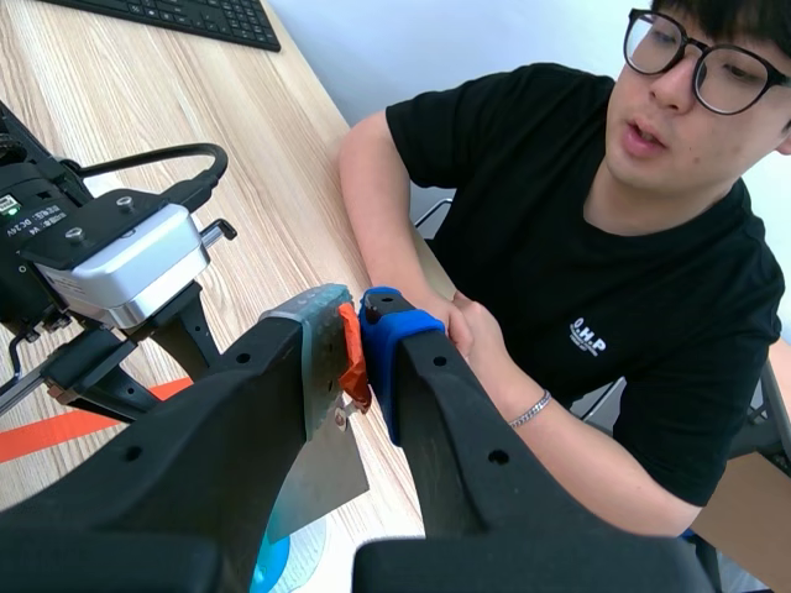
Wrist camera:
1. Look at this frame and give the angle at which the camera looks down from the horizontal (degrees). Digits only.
43
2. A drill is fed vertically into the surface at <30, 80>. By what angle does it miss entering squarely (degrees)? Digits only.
0
